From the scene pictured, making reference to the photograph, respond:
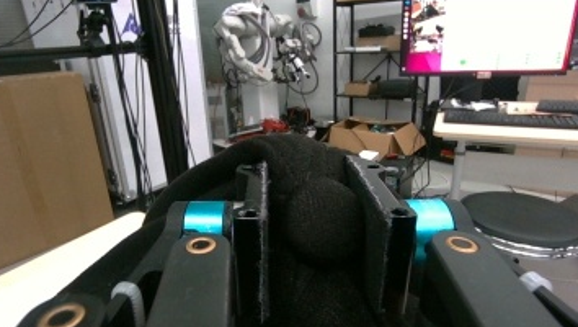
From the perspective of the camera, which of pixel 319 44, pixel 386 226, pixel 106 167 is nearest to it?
pixel 386 226

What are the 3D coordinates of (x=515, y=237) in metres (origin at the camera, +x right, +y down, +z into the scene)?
(0.570, 0.188, 0.919)

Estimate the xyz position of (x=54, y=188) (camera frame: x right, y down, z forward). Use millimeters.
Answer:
(-1205, 130, 1754)

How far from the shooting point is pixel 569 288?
1388mm

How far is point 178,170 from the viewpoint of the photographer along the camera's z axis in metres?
1.462

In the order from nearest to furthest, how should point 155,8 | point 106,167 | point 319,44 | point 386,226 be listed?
point 386,226 < point 155,8 < point 106,167 < point 319,44

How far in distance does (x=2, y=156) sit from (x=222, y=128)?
162.7cm

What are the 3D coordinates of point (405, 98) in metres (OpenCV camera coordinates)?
(0.936, -0.519, 2.914)

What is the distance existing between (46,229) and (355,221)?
2.116 m

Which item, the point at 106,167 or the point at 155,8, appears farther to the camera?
the point at 106,167

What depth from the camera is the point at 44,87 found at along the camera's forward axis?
5.430ft

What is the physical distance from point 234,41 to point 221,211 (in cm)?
277.0

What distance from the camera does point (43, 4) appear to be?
196.0 cm

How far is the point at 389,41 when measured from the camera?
286.9 centimetres

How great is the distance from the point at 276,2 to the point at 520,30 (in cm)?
242.3

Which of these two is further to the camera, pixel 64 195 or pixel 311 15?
pixel 311 15

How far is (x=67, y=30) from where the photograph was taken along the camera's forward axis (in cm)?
176.2

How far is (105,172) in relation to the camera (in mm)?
2028

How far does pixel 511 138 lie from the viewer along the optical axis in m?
1.248

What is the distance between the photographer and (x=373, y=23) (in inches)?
120.83

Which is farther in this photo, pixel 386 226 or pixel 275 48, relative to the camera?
pixel 275 48

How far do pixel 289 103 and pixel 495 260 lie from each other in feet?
11.562

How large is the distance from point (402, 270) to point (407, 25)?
1690mm
